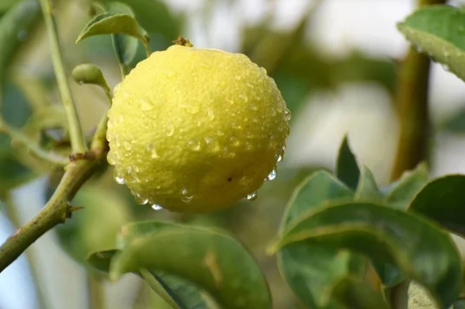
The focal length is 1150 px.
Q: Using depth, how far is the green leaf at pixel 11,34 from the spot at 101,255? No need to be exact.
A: Straight line: 17 cm.
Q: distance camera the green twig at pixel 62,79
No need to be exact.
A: About 42 cm from the camera.
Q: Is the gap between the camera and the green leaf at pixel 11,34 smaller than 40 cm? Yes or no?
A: no
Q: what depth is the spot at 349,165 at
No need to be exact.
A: About 46 cm from the camera.
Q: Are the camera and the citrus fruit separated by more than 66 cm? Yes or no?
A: no
